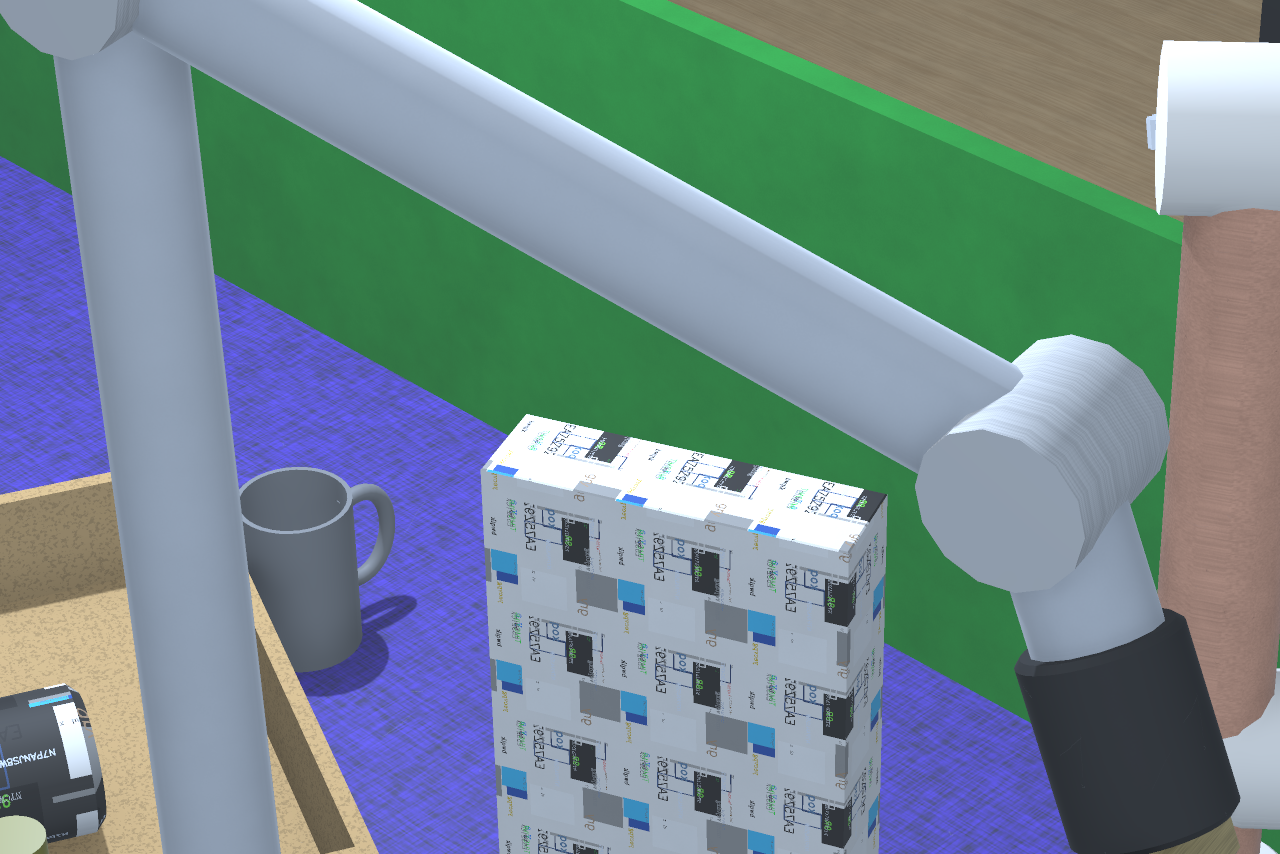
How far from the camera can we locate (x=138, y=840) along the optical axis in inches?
79.35

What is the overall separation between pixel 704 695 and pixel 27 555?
55.3 cm

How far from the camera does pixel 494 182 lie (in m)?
1.380

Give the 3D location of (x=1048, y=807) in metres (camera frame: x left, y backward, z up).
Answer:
(-0.228, -2.031, -0.212)

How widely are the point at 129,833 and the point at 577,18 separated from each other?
59.6cm

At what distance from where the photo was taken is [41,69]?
2.762 meters

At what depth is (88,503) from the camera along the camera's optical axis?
2187mm

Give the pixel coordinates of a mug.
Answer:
(311,559)

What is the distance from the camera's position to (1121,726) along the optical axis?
1350 mm

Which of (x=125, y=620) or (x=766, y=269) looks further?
(x=125, y=620)

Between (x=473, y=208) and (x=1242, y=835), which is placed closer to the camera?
(x=473, y=208)

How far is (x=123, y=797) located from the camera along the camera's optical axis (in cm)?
204.7

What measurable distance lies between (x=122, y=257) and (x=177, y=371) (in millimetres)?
58

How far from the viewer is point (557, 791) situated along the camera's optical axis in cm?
189.1

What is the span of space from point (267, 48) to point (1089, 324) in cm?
77.7

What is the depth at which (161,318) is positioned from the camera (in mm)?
1496

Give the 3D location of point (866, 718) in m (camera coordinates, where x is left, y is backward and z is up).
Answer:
(-0.113, -1.821, -0.146)

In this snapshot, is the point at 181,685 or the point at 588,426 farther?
the point at 588,426
